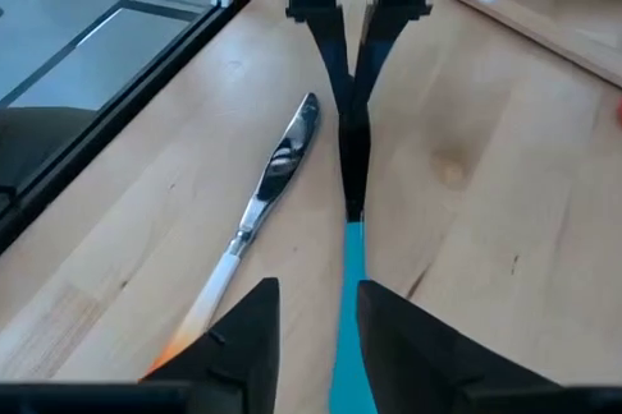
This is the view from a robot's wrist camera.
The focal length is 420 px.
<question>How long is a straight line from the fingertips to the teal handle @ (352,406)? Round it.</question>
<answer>0.09 meters.</answer>
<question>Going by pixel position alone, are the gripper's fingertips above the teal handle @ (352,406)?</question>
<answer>Yes.</answer>
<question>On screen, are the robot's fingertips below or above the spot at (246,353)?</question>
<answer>Above.</answer>
